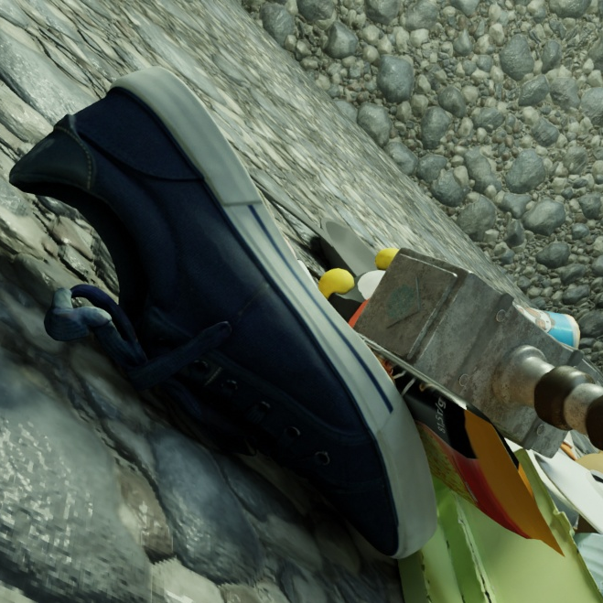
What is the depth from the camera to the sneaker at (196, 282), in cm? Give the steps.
Edges: (94, 102), (406, 557)
Physical size across the view ≈ 28.2 cm
Size in the image = √((406 − 94)² + (557 − 102)²) = 552 px
Focal length ≈ 840 px
Distance from the camera = focal length × physical size ÷ size in the image = 840 × 28.2 ÷ 552 = 42.9 cm
